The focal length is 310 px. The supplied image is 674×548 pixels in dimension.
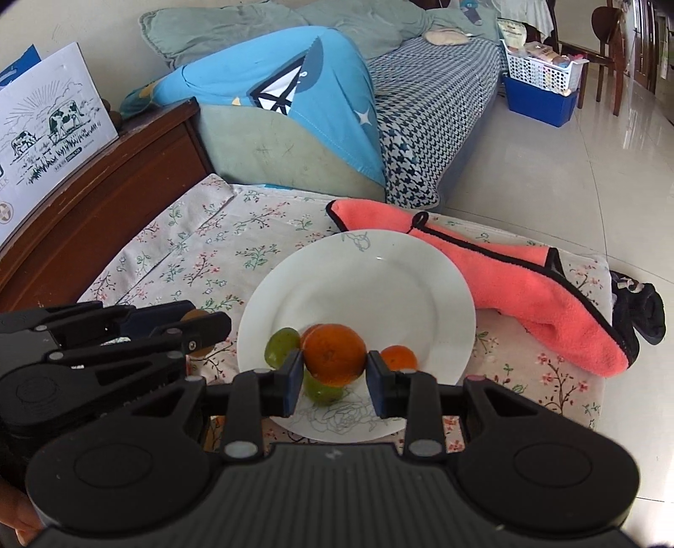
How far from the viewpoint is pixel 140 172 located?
1.297 ft

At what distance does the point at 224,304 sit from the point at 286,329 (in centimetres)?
10.8

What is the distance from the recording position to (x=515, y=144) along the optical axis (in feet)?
3.424

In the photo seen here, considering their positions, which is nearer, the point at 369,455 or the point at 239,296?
the point at 369,455

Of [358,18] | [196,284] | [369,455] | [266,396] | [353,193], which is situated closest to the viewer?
[369,455]

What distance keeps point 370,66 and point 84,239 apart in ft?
3.078

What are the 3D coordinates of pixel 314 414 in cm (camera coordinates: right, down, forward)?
(-1.3, 9.4, 21.4)

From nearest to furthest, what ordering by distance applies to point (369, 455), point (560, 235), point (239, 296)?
point (369, 455), point (239, 296), point (560, 235)

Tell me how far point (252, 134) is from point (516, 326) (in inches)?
16.70

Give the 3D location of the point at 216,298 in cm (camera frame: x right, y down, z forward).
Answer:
(-12.8, 1.6, 33.2)

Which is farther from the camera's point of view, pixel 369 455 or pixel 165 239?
pixel 165 239

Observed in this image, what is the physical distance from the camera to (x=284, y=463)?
0.174 ft

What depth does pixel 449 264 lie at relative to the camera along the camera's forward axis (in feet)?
0.850

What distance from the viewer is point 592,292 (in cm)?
23.3

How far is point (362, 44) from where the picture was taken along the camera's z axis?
87.7 cm

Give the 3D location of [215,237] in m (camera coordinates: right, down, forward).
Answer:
(-0.166, -0.067, 0.421)

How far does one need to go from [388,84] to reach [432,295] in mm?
575

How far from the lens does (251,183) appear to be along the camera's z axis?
1.665 ft

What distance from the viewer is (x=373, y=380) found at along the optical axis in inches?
4.37

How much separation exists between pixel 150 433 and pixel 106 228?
1.468ft

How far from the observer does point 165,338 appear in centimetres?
12.7

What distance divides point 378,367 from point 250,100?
1.326 ft

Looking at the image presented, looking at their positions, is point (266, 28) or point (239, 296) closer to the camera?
point (239, 296)
